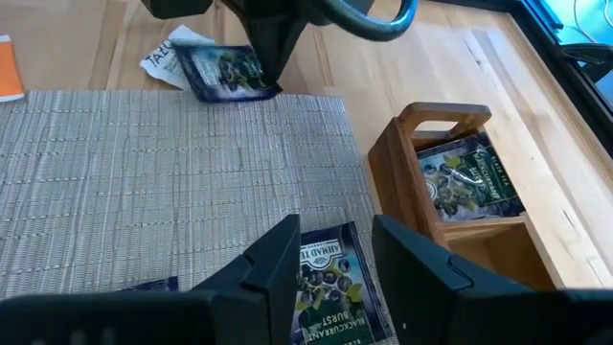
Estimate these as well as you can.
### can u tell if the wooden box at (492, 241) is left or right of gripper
right

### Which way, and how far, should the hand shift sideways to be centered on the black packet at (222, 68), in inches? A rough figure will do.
3 inches to the left

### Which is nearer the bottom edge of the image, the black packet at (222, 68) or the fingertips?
the fingertips

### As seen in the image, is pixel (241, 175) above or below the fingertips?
above

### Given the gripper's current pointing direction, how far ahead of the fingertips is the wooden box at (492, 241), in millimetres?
98 millimetres

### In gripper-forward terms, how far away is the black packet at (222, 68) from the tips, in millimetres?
186 millimetres

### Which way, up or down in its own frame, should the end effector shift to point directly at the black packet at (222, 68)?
up

